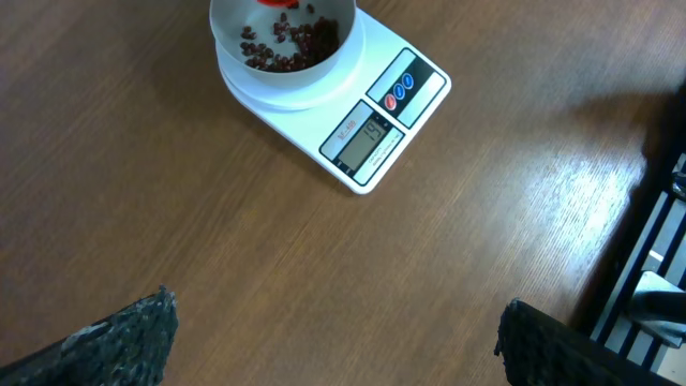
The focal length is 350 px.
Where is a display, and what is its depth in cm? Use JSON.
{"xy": [360, 146], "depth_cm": 33.1}
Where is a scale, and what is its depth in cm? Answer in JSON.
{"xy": [351, 118], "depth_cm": 33.3}
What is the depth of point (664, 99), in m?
0.37
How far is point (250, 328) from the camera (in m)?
0.31
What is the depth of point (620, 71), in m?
0.37
